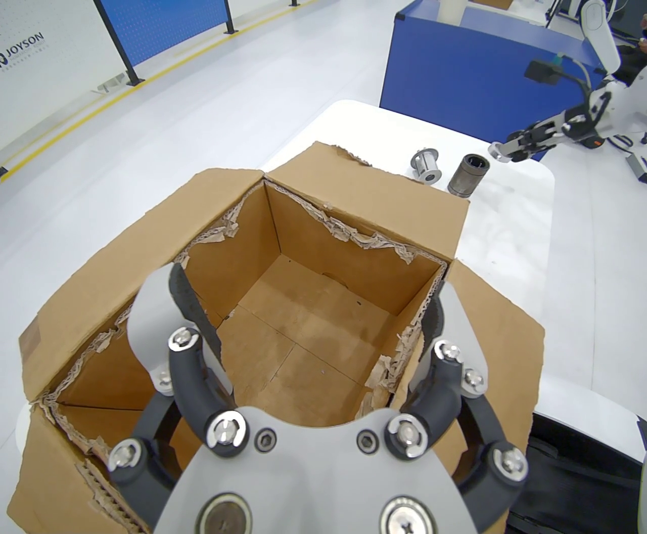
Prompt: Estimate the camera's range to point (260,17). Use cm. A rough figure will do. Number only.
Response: 305

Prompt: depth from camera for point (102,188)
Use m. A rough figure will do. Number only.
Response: 1.47

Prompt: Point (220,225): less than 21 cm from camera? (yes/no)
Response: no

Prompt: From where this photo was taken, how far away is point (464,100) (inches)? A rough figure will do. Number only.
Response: 31

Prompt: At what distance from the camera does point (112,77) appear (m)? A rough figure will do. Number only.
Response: 2.08

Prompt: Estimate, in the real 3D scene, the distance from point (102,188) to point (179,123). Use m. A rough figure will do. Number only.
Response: 0.79

